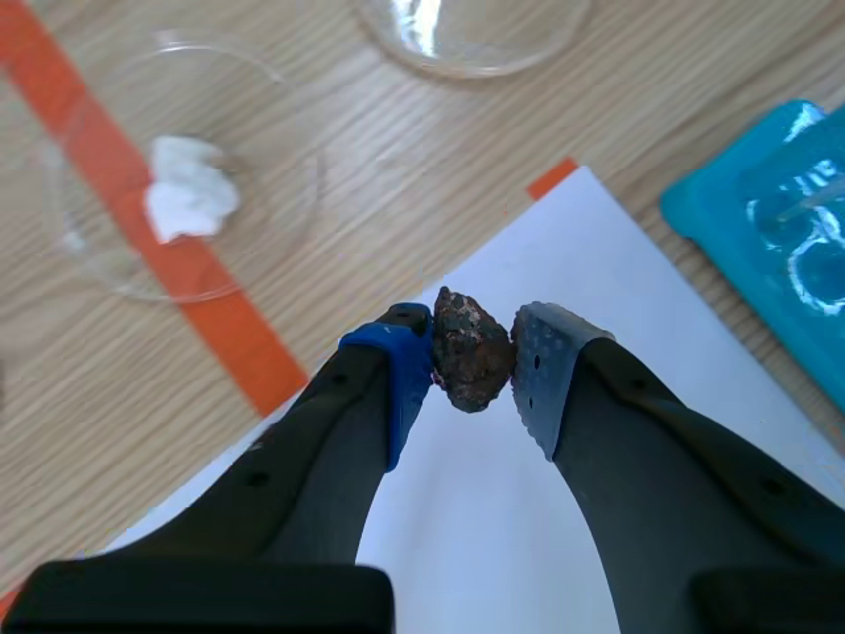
the white mineral, width
Measure in meters.
I'd estimate 0.026 m.

How far is it from the white paper sheet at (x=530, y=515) over to the white mineral at (x=188, y=198) in meters?
It comes to 0.146 m.

